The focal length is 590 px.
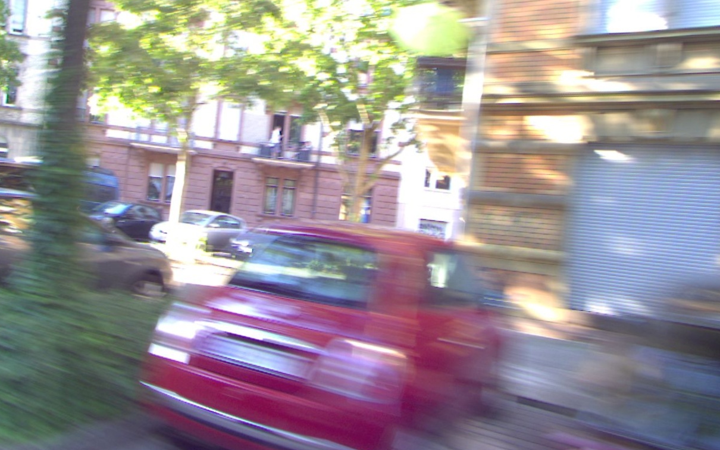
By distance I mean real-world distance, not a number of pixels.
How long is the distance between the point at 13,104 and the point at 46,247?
37.1m

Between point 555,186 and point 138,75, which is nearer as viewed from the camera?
point 555,186

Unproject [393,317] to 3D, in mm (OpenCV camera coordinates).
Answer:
(166, 463, 3055)

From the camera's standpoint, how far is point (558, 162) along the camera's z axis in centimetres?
942

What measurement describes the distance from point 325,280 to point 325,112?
17488 mm

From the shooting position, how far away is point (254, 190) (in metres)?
32.0

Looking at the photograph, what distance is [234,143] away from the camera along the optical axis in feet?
104

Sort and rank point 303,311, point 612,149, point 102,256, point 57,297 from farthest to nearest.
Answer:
point 612,149 > point 102,256 > point 57,297 > point 303,311

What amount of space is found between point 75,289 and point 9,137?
3099 cm

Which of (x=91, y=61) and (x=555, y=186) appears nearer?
(x=91, y=61)

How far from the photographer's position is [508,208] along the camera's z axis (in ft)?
31.9

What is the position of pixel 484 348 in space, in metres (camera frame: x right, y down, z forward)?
(0.85, 0.82, 4.13)

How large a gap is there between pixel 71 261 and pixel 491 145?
7.20 metres

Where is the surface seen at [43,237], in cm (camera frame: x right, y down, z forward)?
(-233, 9, 417)

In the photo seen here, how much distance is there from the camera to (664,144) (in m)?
8.87

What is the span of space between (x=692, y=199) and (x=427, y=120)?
184 inches

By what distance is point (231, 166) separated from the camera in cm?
3178

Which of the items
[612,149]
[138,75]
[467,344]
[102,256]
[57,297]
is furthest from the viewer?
[138,75]

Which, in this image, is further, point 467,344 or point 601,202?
point 601,202

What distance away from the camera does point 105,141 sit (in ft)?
100

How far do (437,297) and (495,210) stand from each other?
6.44 meters

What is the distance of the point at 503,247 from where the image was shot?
9700 mm

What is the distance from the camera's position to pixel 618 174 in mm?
9212
